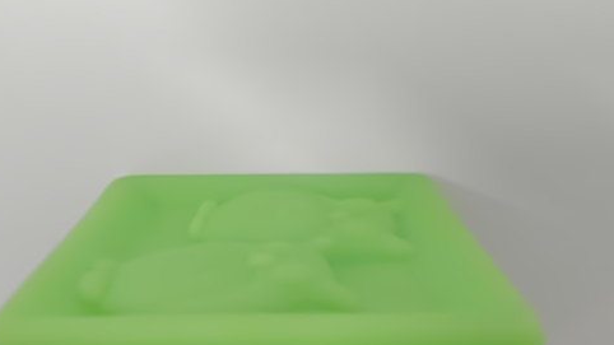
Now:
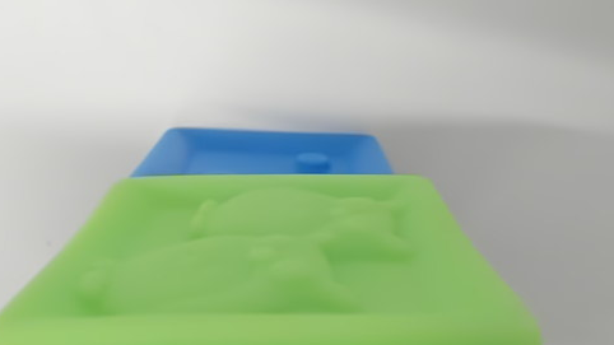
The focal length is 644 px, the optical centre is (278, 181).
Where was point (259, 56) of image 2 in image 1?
out of view
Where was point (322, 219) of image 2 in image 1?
moved
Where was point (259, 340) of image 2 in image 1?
moved
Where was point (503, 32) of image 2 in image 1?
out of view
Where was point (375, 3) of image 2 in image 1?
out of view
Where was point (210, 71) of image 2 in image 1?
out of view
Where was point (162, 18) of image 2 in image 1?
out of view
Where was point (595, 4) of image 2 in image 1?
out of view
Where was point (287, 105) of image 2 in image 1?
out of view
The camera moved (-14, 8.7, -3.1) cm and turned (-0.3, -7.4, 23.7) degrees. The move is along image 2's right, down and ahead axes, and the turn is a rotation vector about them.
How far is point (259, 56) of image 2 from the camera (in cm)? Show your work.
In image 1: out of view, so can't triangulate
Estimated depth ≈ 16.1 cm
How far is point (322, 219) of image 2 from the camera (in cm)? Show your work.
In image 1: it moved, so can't triangulate
Estimated depth ≈ 9.3 cm
